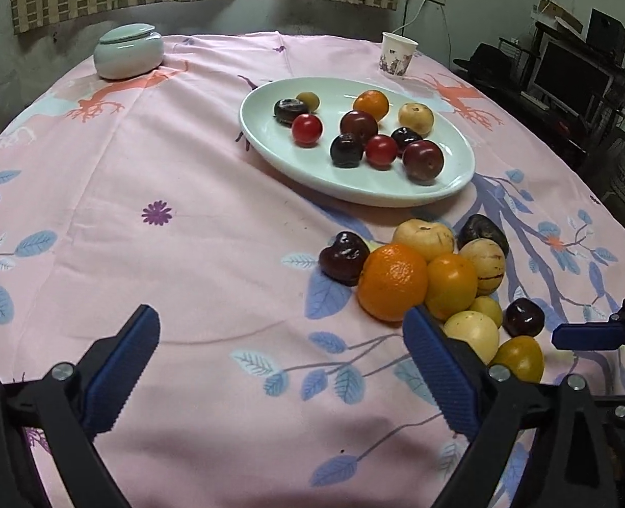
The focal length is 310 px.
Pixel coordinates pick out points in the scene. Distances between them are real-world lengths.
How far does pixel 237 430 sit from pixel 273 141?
0.843 ft

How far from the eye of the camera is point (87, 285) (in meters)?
0.170

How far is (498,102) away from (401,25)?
0.523 meters

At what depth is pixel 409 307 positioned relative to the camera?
0.171m

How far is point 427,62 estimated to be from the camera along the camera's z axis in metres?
0.630

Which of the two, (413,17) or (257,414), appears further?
(413,17)

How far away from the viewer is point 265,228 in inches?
9.07

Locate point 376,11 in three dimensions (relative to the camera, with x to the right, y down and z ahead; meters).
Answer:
(0.300, -0.978, 0.990)

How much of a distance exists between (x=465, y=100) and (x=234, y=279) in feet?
1.731

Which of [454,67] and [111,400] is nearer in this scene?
[111,400]

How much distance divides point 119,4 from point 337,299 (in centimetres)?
118.7

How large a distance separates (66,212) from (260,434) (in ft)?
0.753

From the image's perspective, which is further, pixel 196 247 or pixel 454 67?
pixel 454 67

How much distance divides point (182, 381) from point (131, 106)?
36.9 centimetres

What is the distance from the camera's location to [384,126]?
0.356 meters

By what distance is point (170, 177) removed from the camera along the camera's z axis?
25.2 cm

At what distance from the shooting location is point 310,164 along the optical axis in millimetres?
282

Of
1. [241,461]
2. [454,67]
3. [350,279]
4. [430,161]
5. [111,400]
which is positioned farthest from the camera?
[454,67]

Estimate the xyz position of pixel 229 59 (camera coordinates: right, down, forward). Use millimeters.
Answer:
(-147, -354, 481)

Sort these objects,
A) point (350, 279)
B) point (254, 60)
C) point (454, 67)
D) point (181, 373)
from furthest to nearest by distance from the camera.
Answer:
point (454, 67), point (254, 60), point (350, 279), point (181, 373)

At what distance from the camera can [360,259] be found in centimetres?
19.8

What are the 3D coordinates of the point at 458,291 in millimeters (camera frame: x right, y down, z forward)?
(89, 25, 175)

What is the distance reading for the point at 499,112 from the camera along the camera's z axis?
0.472 meters
